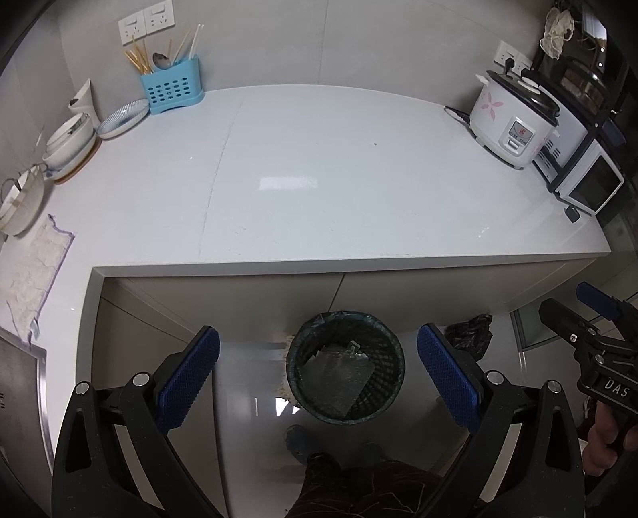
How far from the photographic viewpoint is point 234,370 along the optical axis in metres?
0.961

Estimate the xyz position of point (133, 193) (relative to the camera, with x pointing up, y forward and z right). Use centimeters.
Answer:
(11.7, 33.7, -33.0)

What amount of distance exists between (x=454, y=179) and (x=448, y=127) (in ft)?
0.791

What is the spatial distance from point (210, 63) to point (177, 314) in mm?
662

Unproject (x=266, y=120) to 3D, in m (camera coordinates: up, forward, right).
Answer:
(0.289, 0.449, -0.109)

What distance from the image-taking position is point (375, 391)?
58.5 cm

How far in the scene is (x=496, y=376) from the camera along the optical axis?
0.062m

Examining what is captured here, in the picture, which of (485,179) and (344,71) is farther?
(344,71)

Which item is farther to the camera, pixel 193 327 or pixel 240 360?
pixel 240 360

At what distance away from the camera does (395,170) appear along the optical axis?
0.403 metres

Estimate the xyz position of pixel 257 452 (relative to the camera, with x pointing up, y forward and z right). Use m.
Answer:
(-0.836, 0.799, -0.267)

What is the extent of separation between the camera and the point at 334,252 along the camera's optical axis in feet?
1.022

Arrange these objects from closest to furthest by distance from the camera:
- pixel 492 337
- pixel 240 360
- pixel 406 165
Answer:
pixel 406 165
pixel 240 360
pixel 492 337

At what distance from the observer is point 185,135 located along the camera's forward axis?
420 millimetres

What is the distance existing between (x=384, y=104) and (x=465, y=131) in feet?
0.814

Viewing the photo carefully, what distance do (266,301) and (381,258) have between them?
251 millimetres

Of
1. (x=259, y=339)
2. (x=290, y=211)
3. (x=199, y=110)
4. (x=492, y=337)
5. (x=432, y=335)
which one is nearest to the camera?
(x=432, y=335)

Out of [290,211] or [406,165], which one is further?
[406,165]

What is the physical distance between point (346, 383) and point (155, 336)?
53.4 centimetres

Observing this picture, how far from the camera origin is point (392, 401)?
498mm

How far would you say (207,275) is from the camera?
341 mm

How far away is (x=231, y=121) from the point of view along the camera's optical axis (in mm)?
445

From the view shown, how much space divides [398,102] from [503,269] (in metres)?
0.505
